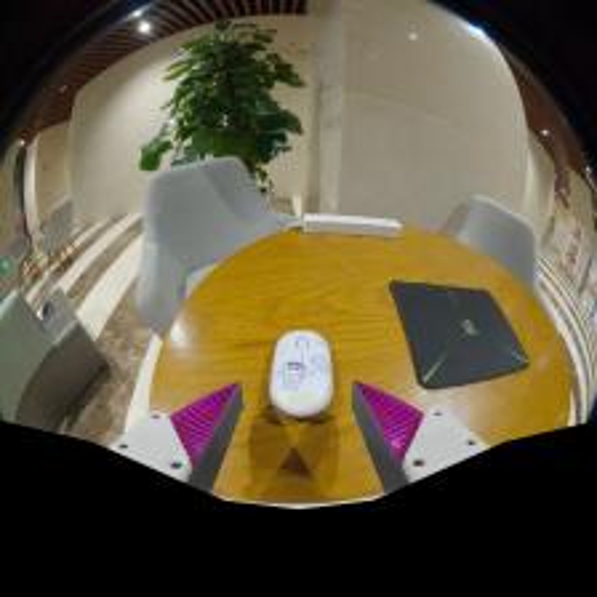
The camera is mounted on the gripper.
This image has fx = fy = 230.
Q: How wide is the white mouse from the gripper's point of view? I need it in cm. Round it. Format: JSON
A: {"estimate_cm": 6}
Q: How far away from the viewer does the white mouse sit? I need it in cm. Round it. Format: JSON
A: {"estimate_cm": 20}
